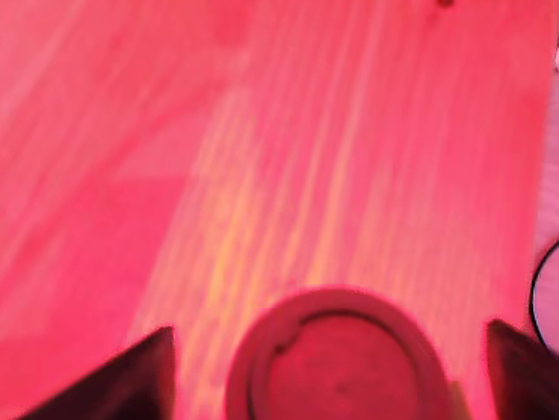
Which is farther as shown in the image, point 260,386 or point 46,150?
point 46,150

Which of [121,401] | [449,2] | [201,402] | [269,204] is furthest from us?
[449,2]

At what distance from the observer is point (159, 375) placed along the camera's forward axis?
0.116 m

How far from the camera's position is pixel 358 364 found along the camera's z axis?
11.2 centimetres

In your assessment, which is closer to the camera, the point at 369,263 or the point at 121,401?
the point at 121,401

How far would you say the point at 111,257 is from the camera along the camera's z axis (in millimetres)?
158

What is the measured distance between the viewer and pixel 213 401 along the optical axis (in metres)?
0.146

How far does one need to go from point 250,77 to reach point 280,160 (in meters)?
0.026

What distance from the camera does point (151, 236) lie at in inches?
6.34

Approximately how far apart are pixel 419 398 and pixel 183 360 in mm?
58

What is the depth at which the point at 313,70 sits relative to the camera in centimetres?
18.5

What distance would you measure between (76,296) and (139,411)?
5.2 cm

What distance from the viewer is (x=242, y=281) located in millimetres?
158

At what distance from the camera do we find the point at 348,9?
0.194m

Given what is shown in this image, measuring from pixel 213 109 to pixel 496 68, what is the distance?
80mm

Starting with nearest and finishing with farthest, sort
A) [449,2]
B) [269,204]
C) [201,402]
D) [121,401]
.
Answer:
[121,401] < [201,402] < [269,204] < [449,2]

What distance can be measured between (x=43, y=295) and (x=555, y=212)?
97.4cm

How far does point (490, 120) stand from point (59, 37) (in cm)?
11.7

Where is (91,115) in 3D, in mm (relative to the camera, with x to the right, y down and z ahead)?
(-47, -24, 173)

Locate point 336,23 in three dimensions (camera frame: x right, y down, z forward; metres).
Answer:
(0.016, -0.053, 0.192)

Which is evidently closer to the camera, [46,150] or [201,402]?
[201,402]

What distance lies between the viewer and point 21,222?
160mm

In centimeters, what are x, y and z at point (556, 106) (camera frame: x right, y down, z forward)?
(45.0, -16.8, 109.4)
